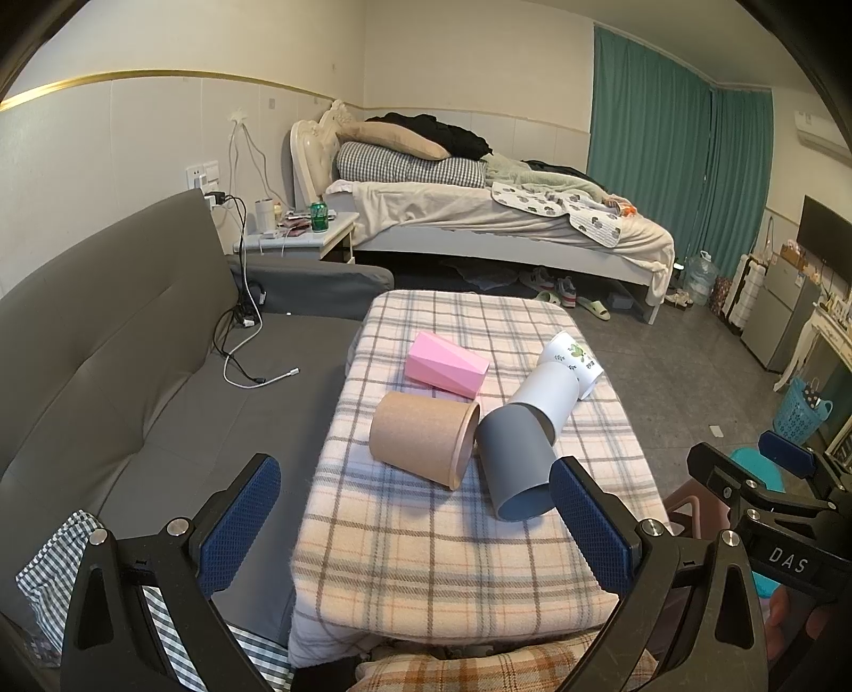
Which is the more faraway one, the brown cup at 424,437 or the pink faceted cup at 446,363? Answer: pink faceted cup
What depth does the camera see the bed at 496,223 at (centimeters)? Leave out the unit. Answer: 147.7
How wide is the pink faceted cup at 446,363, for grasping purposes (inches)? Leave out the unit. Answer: 2.4
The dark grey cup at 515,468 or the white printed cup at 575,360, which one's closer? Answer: dark grey cup
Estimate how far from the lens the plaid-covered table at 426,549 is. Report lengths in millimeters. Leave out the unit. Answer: 262
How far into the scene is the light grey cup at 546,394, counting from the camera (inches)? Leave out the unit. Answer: 13.0
